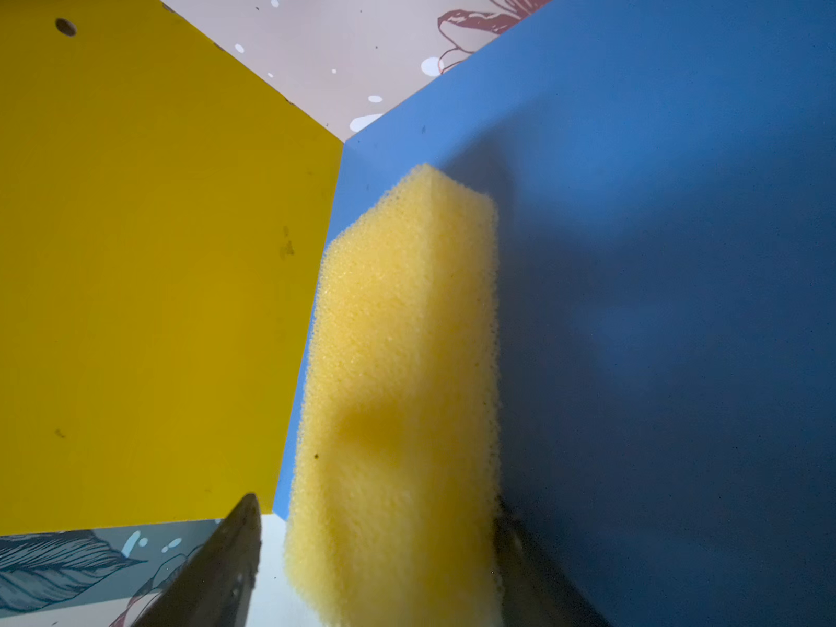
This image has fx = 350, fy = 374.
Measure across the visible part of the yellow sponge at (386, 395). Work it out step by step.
True size ≈ 6.2 cm
Opposite edges: (305, 395), (497, 395)
Size in the image = 497 − 305 = 192 px
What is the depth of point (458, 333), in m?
0.096
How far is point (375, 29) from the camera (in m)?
0.295
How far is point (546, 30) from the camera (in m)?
0.128
